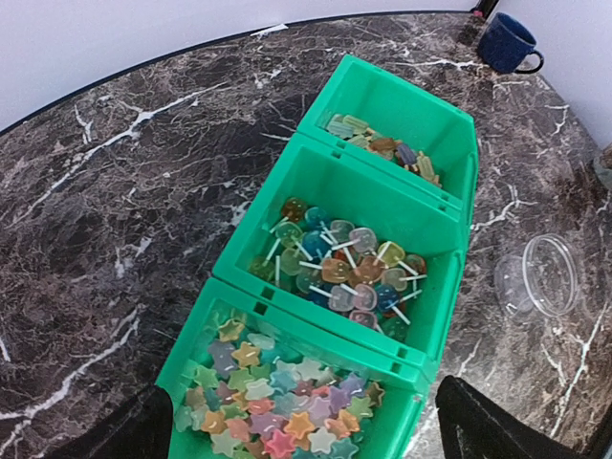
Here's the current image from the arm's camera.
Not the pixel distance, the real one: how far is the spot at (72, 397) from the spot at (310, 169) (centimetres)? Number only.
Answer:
27.4
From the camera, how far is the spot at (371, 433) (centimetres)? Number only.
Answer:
21.7
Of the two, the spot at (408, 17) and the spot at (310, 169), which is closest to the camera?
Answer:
spot at (310, 169)
